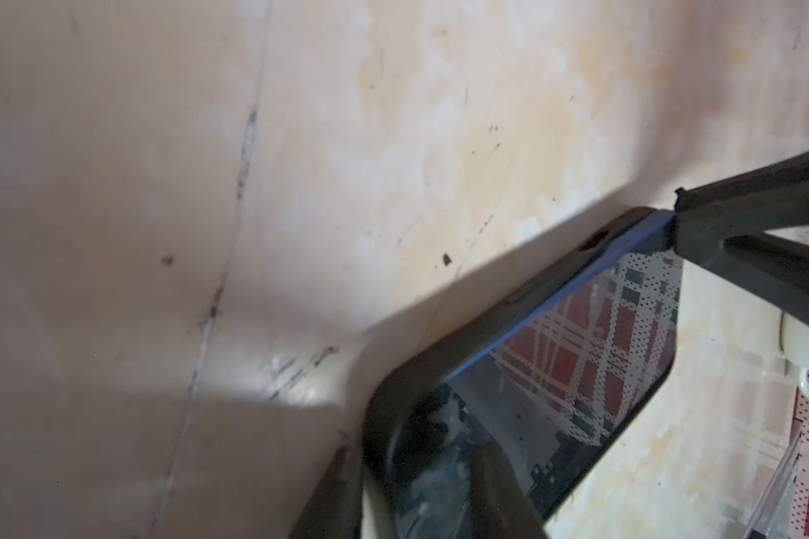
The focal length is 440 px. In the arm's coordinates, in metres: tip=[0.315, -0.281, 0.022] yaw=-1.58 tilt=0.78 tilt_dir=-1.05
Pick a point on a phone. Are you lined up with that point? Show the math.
Phone: pixel (545, 375)
Going straight down, the gripper lands at: (404, 467)
Offset right in the picture ~ 0.053 m
Offset up in the picture ~ 0.004 m
Picture right, in the arm's axes = (cos(yaw), sin(yaw)) = (cos(-1.58), sin(-1.58)) = (-0.009, -1.000)
Picture up, in the arm's axes = (-sin(yaw), cos(yaw)) = (1.000, -0.009)
Move = offset right * picture right + offset up * picture up = 0.053 * (-0.009, -1.000) + 0.004 * (1.000, -0.009) = (0.004, -0.053) m
Goal = tip + move = (0.315, -0.281) + (0.004, -0.053) = (0.319, -0.334) m
Length of the move = sqrt(0.004**2 + (-0.053)**2) = 0.053 m
Lined up (within 0.02 m)? 0.053 >= 0.02, so no
